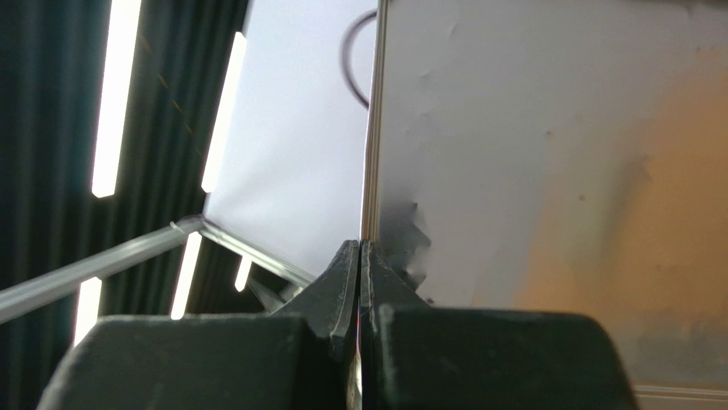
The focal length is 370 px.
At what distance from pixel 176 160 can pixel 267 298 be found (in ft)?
5.724

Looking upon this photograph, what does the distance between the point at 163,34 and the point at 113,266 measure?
154.5 centimetres

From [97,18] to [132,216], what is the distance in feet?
3.484

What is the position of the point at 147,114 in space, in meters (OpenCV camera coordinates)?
(-1.122, -0.471, 1.929)

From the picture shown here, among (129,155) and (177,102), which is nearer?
(129,155)

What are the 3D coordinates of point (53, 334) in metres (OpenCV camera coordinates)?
(-1.706, 0.730, 2.027)

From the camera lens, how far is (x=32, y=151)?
1460mm

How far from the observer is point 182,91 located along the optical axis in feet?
6.957

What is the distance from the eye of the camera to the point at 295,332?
0.036 meters

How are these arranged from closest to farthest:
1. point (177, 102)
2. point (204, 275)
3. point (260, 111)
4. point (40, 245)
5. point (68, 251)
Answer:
1. point (260, 111)
2. point (40, 245)
3. point (68, 251)
4. point (177, 102)
5. point (204, 275)

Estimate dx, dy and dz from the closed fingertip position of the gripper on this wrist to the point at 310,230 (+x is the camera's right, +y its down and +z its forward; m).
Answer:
(-0.119, 0.049, 0.747)

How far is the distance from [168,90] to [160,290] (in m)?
1.821

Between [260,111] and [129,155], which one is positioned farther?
[129,155]

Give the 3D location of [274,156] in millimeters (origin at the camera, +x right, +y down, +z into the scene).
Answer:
(-201, -113, 873)

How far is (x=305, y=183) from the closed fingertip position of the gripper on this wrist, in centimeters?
73.0

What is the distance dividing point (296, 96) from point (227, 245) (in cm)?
44.8

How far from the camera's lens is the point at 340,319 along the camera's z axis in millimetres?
70

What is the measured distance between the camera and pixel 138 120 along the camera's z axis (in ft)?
6.189

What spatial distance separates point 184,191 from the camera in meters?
2.439

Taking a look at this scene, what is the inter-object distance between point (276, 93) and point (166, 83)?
1507 mm

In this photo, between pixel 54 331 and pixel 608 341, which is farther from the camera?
pixel 54 331

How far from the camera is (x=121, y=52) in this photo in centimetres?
162.2

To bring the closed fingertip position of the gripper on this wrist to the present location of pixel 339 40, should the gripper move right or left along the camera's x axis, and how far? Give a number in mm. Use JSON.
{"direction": "left", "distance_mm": 41}

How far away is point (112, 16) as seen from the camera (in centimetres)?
153.2

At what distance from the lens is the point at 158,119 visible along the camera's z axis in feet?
6.618

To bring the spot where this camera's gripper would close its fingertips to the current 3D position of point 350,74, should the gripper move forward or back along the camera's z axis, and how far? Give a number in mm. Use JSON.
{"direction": "forward", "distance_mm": 614}

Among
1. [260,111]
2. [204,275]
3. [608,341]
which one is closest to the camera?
[608,341]
